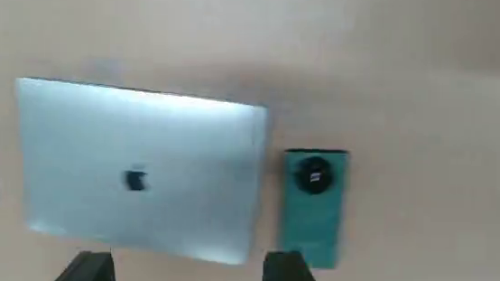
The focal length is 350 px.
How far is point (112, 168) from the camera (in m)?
0.435
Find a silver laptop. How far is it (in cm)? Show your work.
Location: (132, 168)
Opposite edges: (24, 157), (259, 186)
Size in pixels = sqrt((259 - 24)**2 + (186 - 157)**2) = 237 px
Real size ~ 30.3 cm
Depth = focal length * real size / size in pixels = 350 * 30.3 / 237 = 44.7 cm
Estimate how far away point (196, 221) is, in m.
0.443
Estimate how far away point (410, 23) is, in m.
0.355
